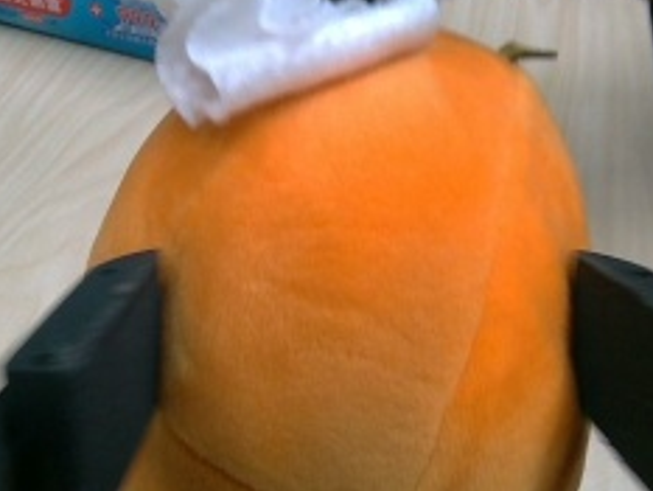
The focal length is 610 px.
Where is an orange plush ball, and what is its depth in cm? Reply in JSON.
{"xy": [362, 217], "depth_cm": 8.2}
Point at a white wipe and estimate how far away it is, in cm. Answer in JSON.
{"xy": [259, 40], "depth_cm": 9.7}
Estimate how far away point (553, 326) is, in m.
0.09
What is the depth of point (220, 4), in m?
0.09
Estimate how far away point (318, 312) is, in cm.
7.7
